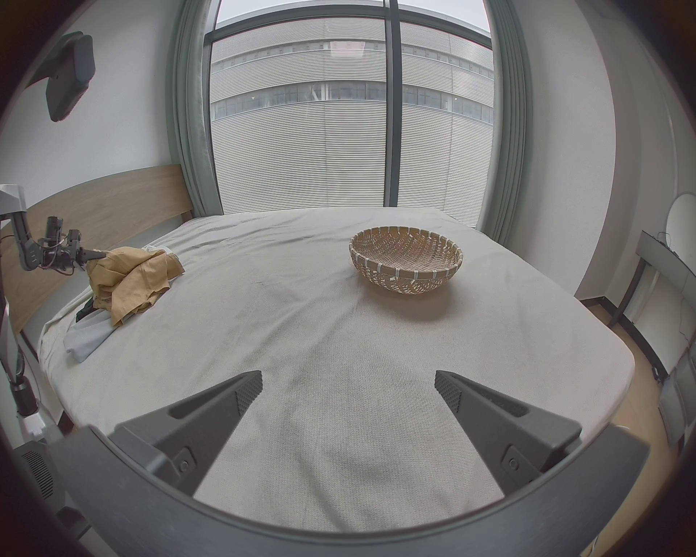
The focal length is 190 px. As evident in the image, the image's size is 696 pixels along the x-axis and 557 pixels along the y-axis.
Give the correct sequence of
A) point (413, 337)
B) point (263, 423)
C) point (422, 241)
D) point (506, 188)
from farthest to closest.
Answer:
point (506, 188) > point (422, 241) > point (413, 337) > point (263, 423)

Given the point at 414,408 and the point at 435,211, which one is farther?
the point at 435,211

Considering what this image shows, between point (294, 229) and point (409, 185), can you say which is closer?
point (294, 229)

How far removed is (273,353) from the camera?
272 millimetres

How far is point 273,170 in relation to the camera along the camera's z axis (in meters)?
1.27

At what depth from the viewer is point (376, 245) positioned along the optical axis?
1.788 ft

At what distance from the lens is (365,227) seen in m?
0.82

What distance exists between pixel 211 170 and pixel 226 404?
168.5 centimetres

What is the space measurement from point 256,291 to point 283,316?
0.13 metres

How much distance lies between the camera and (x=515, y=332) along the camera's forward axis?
27.9 centimetres

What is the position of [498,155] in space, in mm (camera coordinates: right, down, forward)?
(1141, -930, 1003)

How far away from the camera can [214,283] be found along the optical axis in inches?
17.76

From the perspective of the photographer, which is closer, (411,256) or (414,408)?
(414,408)

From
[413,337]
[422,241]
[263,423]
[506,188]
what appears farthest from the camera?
[506,188]

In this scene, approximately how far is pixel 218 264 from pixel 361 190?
1.20 metres

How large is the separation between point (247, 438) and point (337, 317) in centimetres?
23.4

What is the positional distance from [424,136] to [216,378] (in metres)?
1.65

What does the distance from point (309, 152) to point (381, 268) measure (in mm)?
1323

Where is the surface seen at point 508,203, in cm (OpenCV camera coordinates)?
(131.1, -61.3, 116.7)

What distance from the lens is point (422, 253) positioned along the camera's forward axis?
0.53 meters

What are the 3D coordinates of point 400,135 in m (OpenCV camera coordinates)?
(0.366, -0.988, 1.078)

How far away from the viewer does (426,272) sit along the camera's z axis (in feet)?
1.08

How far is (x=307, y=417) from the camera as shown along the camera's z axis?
18.8 centimetres
